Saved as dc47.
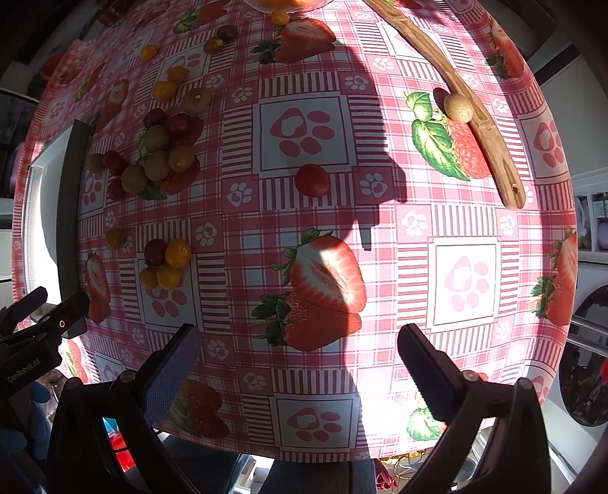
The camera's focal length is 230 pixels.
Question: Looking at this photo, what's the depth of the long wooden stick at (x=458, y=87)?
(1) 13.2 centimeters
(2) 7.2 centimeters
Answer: 1

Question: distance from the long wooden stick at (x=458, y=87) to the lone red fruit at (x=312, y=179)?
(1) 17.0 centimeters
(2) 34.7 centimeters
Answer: 1

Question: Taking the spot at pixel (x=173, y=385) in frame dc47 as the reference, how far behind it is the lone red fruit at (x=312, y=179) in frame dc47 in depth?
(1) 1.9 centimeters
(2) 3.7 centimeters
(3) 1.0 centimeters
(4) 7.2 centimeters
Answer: 4

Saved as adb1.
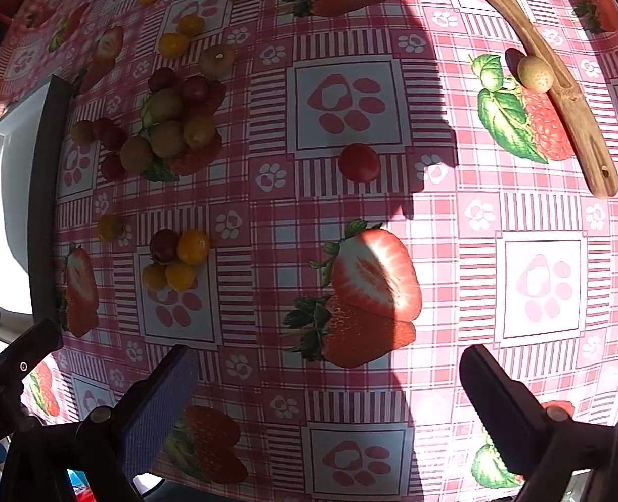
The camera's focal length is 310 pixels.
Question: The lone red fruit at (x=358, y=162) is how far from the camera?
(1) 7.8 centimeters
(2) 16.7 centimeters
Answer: 2

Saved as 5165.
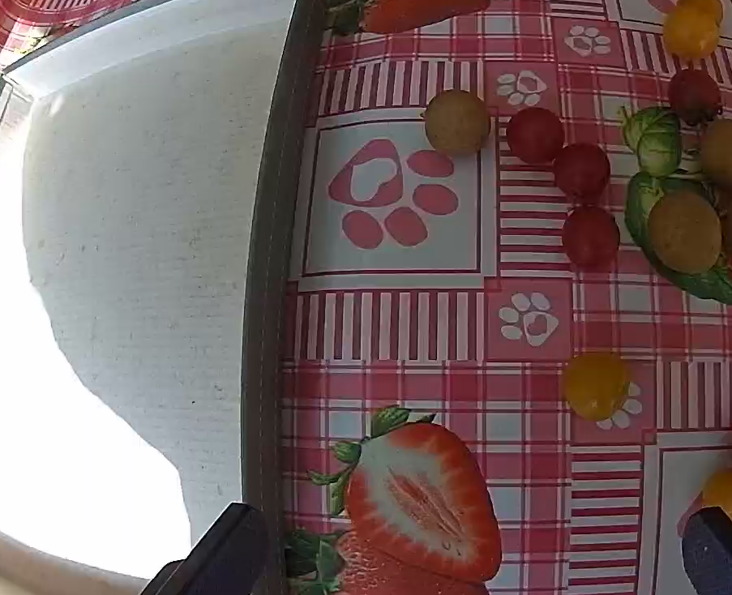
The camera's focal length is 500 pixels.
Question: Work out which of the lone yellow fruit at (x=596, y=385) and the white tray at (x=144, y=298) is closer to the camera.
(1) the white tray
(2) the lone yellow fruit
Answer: 2

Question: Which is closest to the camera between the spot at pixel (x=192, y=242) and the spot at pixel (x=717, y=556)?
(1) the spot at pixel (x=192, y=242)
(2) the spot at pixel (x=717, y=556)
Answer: 2

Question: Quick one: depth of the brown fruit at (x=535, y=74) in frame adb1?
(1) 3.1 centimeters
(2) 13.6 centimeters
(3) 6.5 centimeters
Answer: 2

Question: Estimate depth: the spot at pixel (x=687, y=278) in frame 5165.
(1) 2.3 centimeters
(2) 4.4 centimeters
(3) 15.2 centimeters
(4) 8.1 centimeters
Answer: 3

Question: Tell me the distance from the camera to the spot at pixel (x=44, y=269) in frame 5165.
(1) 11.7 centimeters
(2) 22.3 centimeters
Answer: 2

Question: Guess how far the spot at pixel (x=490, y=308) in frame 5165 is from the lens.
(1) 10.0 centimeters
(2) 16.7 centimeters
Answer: 2

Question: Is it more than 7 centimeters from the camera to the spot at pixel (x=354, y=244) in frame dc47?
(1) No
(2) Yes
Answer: 2

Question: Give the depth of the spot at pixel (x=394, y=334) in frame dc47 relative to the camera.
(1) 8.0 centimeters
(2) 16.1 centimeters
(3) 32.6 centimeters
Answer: 2

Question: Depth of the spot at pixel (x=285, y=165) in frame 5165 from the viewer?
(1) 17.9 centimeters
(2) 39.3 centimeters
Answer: 1

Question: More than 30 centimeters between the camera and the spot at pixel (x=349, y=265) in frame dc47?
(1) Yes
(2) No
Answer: 2

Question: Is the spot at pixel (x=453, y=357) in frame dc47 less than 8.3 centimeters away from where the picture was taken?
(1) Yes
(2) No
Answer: 2

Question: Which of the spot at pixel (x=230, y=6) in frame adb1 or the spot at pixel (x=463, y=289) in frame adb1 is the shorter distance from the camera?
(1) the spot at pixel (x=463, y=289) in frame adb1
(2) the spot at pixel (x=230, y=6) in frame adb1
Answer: 1

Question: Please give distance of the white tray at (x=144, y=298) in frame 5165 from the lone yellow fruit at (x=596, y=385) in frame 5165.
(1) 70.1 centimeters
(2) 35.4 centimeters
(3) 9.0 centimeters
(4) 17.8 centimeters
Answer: 4

